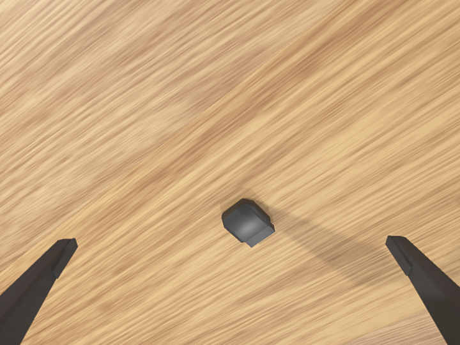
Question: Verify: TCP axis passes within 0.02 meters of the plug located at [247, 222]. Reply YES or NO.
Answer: NO

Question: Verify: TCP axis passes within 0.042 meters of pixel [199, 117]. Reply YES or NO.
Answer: YES

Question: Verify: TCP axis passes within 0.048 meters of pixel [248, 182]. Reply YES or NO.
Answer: YES

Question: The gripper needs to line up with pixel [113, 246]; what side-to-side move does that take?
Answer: Left: 0.085 meters

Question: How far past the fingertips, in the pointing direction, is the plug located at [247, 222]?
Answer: 0.075 meters

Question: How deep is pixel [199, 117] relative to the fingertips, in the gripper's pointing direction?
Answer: 0.087 meters

